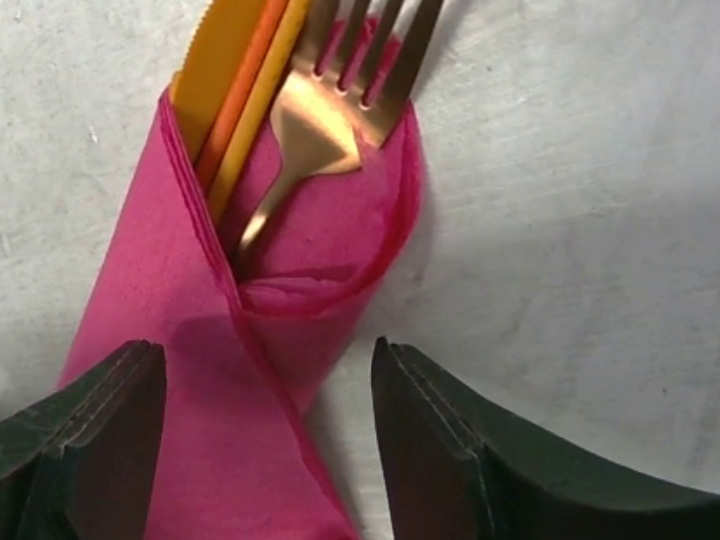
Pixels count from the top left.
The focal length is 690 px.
If the fork at [328, 103] were pushed straight away from the serrated orange blade at [200, 85], which way would it move from the camera's view, right or left?
right
Is it untrue that the serrated orange blade at [200, 85] is not left of the fork at [328, 103]?
yes
Which side of the image centre has room free of the napkin at [250, 537], right or left?
right
